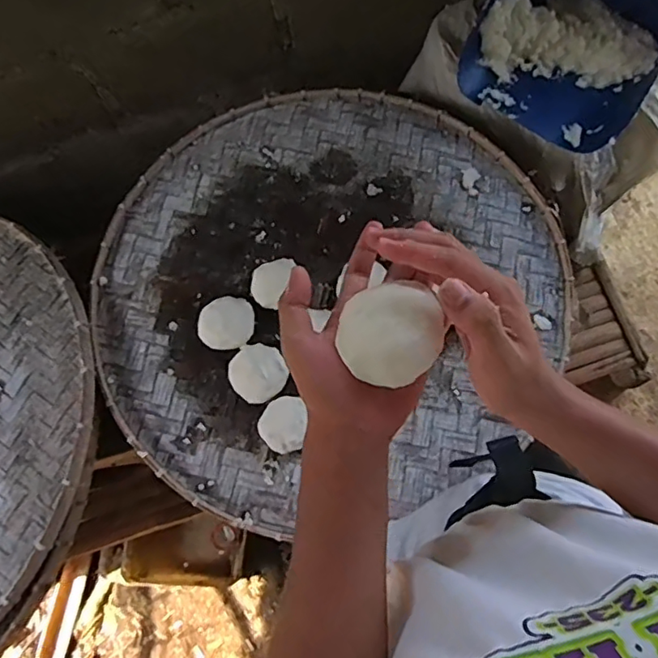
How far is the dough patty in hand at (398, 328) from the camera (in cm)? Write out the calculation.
Opposite edges: (335, 334), (445, 334)
True size ≈ 7.5 cm
Size in the image = 445 - 335 = 110 px
Focal length ≈ 540 px
Depth = focal length * true size / size in the image = 540 * 7.5 / 110 = 36.8 cm
